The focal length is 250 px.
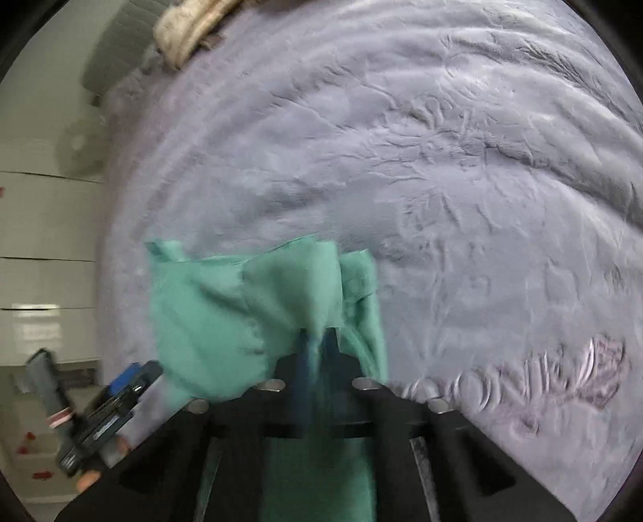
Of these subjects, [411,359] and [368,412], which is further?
[411,359]

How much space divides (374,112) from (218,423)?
197mm

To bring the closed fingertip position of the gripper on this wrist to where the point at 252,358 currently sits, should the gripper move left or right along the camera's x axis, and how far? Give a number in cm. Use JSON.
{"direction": "left", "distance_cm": 4.2}

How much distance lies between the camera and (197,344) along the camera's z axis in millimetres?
178

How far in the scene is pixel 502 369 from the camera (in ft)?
0.322

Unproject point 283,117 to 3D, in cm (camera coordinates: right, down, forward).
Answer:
(-2.9, -14.2, 19.5)

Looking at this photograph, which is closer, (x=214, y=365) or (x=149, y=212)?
(x=214, y=365)

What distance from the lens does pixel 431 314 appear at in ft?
0.415

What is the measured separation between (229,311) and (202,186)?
17.4 centimetres

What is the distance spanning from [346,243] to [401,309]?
54mm

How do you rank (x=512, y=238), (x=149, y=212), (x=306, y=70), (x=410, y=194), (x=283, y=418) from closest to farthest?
1. (x=283, y=418)
2. (x=512, y=238)
3. (x=410, y=194)
4. (x=306, y=70)
5. (x=149, y=212)

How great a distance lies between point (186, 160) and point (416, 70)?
0.303 metres

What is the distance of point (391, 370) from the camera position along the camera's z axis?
132mm

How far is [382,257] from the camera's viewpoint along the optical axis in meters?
0.145

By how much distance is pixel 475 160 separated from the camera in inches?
4.51

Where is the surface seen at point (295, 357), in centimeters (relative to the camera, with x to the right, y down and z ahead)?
(-0.8, 3.4, 9.8)

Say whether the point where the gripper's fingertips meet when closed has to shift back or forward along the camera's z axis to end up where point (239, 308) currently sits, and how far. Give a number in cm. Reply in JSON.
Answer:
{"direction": "forward", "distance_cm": 2.9}

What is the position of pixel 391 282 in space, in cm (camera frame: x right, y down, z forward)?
(4.4, 0.5, 14.1)

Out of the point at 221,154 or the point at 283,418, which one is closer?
the point at 283,418

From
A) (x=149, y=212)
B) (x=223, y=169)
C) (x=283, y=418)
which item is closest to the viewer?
(x=283, y=418)

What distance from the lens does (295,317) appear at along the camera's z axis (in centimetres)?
12.9

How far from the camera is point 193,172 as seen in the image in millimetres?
273

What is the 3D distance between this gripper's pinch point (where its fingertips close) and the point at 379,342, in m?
0.036

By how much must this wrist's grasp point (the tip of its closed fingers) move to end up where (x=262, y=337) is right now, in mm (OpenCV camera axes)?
(-34, 2, 19)

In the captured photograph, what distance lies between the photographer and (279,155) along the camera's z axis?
0.638ft

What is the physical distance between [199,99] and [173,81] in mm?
330

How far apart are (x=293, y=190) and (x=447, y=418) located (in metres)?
0.174
